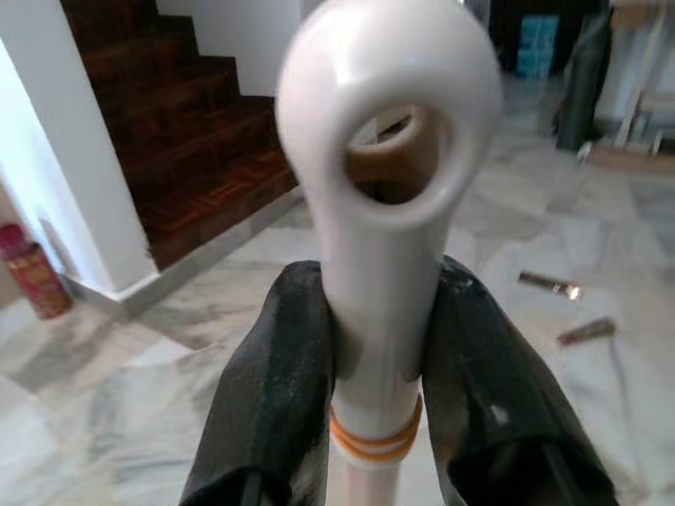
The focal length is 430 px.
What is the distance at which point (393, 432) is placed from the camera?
100 mm

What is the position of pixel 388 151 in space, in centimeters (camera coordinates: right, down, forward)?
(0.7, -1.5, 6.4)

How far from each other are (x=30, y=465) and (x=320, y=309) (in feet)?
3.849

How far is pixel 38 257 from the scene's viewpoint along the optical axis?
4.097ft

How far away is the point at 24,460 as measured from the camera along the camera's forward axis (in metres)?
0.936

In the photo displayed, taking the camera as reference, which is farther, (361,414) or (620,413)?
(620,413)

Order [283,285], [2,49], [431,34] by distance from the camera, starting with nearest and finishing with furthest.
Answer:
1. [431,34]
2. [283,285]
3. [2,49]

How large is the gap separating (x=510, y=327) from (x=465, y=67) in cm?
4.3

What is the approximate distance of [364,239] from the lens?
6.4cm

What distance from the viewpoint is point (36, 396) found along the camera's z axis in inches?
42.32

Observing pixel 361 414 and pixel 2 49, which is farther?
pixel 2 49

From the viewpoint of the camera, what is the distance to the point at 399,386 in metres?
0.089

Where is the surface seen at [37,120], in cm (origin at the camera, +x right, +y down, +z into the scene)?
(-70.9, -31.2, 99.0)

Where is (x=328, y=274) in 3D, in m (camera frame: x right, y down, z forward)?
(-0.002, 0.003, 0.074)

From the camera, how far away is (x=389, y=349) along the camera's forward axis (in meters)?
0.080

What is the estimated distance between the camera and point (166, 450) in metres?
0.939

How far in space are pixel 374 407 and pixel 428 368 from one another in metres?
0.020

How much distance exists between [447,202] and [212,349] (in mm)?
1209

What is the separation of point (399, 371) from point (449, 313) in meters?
0.019

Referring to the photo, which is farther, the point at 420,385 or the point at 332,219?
the point at 420,385

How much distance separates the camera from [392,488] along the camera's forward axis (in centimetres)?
12.0

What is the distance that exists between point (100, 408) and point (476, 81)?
3.974 feet

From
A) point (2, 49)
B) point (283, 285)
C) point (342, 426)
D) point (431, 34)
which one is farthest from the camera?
point (2, 49)
